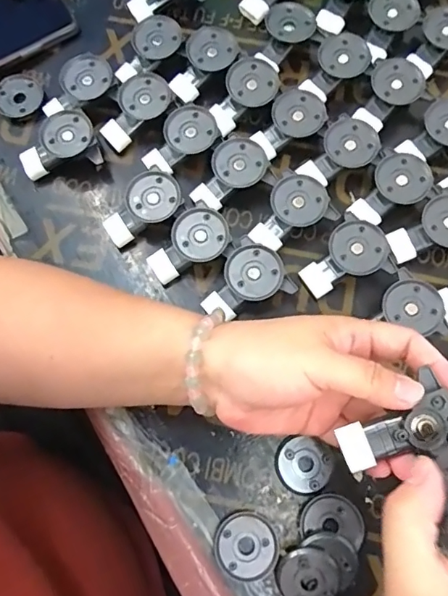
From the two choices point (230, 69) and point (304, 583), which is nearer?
point (304, 583)

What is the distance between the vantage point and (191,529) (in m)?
0.333

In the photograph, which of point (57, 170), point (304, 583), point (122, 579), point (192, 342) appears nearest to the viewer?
point (192, 342)

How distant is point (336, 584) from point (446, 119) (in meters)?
0.360

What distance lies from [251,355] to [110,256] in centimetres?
17.8

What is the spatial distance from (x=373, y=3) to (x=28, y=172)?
0.331 metres

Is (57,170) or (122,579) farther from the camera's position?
(57,170)

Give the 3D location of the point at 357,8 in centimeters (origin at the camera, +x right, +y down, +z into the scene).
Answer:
(12.1, -26.4, 43.6)

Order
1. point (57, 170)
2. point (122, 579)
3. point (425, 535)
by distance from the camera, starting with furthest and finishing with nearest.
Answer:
point (57, 170) > point (122, 579) > point (425, 535)

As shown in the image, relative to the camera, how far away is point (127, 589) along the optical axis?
36.1 centimetres

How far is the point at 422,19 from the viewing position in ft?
1.370

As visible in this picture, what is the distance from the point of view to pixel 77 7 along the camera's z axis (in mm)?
454

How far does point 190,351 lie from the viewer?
273mm

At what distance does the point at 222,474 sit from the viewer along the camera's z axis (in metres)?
0.346

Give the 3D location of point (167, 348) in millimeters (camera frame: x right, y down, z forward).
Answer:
(-33, 30, 278)

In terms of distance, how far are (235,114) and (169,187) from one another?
0.092 meters

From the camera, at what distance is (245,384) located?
26.2cm

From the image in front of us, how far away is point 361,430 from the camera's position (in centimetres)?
27.1

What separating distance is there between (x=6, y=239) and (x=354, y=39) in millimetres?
341

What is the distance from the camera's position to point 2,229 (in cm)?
40.0

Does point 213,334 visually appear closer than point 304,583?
Yes

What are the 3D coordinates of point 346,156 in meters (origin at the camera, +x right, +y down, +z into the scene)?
(0.098, -0.114, 0.385)

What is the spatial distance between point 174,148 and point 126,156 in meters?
0.048
